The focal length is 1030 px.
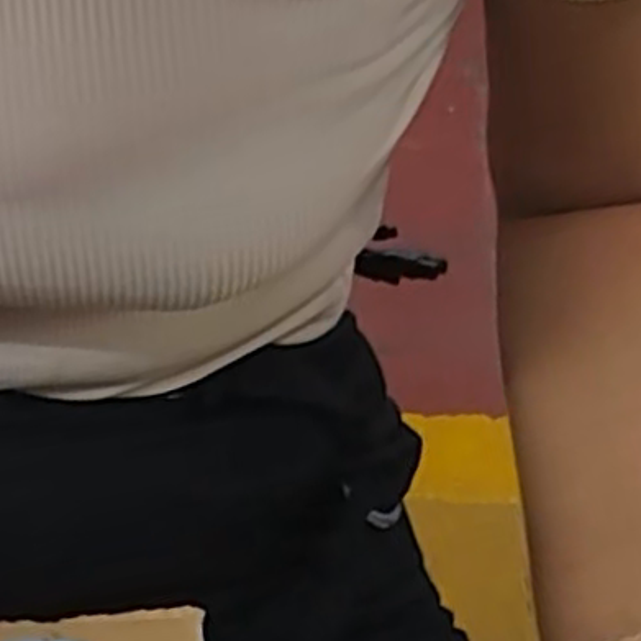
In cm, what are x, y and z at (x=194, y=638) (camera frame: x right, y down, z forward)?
(-2.7, 6.9, 21.7)

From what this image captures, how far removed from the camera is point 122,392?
1.082ft

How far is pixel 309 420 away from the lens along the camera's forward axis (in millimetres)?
367

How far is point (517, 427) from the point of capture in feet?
1.016

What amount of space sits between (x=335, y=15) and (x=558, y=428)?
0.459 ft

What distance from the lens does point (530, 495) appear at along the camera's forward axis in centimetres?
29.3

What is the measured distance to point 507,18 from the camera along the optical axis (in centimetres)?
30.4

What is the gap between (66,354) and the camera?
302mm

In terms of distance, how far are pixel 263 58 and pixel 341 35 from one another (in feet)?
0.057

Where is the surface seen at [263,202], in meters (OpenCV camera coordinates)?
(-0.013, -0.027, 0.238)

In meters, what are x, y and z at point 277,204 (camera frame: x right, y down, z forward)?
(-0.010, -0.027, 0.241)

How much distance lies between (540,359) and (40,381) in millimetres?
151

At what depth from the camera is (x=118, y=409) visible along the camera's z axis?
0.341 metres

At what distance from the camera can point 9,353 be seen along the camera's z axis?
0.972ft

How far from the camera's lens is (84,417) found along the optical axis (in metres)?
0.342
